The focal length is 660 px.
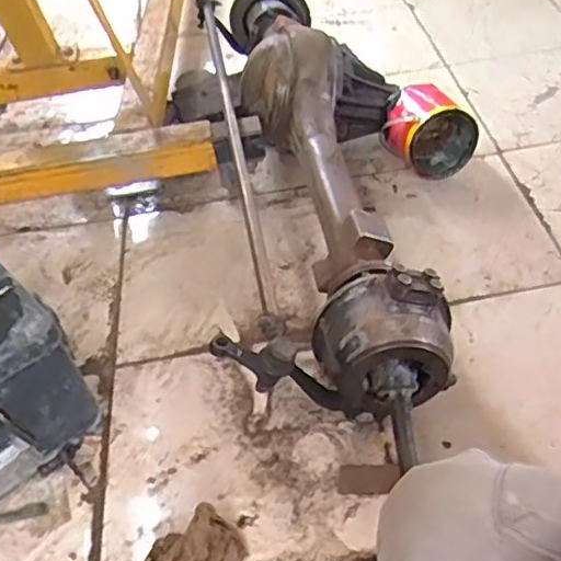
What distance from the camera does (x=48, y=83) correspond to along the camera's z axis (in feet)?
5.167

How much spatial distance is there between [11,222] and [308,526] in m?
0.938

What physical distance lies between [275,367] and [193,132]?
628 mm

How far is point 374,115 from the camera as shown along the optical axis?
54.29 inches

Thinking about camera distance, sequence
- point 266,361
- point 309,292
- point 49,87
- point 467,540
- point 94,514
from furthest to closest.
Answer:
1. point 49,87
2. point 309,292
3. point 94,514
4. point 266,361
5. point 467,540

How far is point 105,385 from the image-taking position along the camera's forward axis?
3.630 feet

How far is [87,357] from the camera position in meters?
1.163

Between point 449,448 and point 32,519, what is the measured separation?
0.596 m

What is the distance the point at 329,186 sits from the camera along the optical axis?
1.151 metres

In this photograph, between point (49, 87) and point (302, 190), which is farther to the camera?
point (49, 87)

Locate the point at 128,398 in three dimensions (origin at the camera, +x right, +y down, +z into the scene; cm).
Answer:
(-24.1, 18.9, 108.0)

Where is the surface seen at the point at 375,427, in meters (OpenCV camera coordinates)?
(0.142, 0.220, 0.966)

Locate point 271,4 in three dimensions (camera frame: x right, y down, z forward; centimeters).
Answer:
(-1.9, -64.6, 156.5)

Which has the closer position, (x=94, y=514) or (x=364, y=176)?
(x=94, y=514)

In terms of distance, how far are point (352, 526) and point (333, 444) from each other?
130 millimetres

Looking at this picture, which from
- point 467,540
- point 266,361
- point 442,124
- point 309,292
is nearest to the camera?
point 467,540

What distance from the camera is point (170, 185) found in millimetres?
1453

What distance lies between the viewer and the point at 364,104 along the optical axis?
4.465 feet

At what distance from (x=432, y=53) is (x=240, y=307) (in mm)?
984

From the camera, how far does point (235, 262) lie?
120.8cm

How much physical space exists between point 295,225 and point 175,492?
23.56 inches

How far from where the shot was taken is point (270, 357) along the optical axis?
0.855 metres

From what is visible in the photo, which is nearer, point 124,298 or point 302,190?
point 124,298
